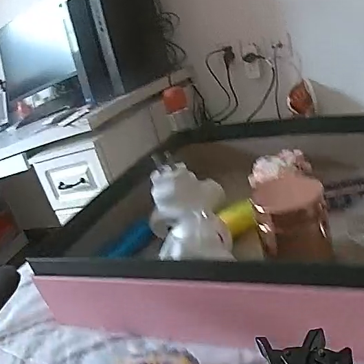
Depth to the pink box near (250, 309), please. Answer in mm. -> 200
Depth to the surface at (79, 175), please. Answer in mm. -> 1200
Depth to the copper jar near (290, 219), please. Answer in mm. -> 235
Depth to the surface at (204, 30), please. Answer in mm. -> 1413
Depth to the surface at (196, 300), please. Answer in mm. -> 215
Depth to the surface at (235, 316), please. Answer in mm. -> 207
